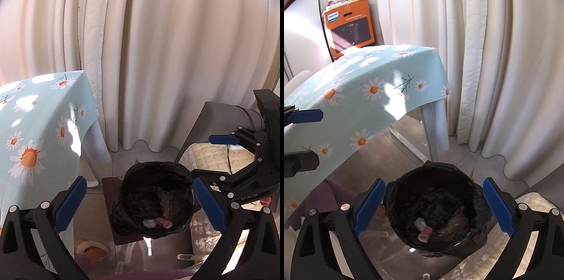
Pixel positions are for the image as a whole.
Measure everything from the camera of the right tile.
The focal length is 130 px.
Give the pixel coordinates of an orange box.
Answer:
(349, 25)

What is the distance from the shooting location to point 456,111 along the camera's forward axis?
844 millimetres

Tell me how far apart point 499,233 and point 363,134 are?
21.24 inches

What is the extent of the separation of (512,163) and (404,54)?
0.813 metres

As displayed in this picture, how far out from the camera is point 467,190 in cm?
35.2

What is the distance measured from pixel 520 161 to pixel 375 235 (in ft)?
3.097

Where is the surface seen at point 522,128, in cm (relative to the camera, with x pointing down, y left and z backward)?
(-6.9, -52.7, -56.9)

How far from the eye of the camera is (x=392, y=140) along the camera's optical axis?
107.5 centimetres

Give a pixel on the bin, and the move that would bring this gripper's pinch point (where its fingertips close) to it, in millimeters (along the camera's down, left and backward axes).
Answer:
(438, 204), offset (191, -42, -306)

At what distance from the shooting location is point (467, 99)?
2.238ft

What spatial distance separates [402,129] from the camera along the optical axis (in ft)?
3.837

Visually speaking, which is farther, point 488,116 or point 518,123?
point 488,116

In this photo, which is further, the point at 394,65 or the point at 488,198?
the point at 394,65

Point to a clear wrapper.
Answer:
(424, 231)

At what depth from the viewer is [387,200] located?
0.992 feet

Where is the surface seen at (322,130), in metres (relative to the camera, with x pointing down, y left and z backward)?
(-0.021, 0.216, -0.218)

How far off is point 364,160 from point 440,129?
0.736m

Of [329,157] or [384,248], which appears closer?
[329,157]

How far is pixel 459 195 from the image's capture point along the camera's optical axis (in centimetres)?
42.4

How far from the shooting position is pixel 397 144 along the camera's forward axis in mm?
1041
